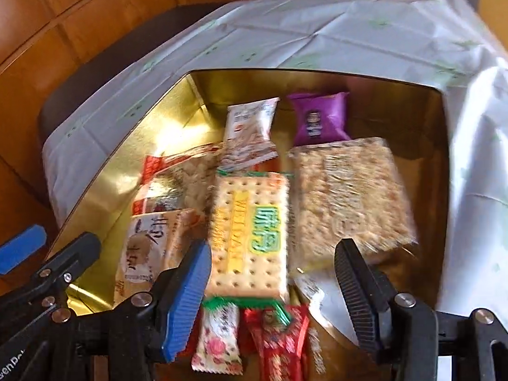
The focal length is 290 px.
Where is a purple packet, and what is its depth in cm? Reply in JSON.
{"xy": [317, 117], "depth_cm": 24.4}
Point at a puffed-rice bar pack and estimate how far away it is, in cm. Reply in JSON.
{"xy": [348, 197], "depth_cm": 18.2}
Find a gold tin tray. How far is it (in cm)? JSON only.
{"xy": [167, 126], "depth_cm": 30.2}
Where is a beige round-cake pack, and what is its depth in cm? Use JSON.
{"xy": [153, 248], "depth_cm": 19.2}
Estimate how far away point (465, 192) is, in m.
0.203
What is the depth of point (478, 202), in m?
0.191
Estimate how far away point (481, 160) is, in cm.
21.3
